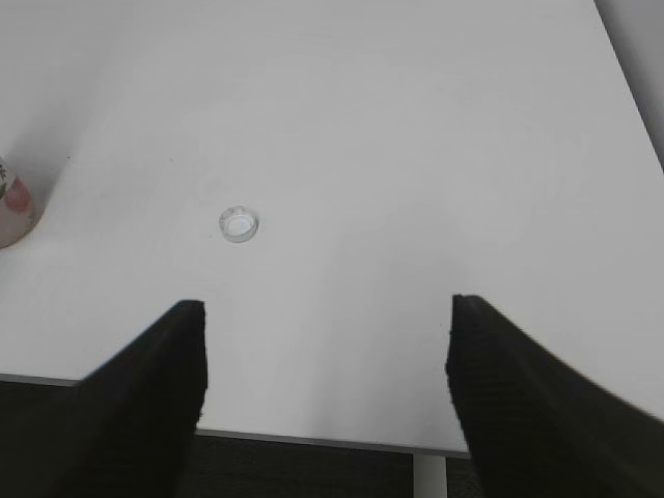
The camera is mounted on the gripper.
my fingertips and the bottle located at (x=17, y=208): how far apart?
371mm
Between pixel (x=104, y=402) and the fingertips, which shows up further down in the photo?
pixel (x=104, y=402)
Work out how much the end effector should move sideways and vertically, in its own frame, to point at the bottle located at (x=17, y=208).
237mm to the left, 76mm down
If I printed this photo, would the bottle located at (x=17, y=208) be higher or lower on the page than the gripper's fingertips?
higher
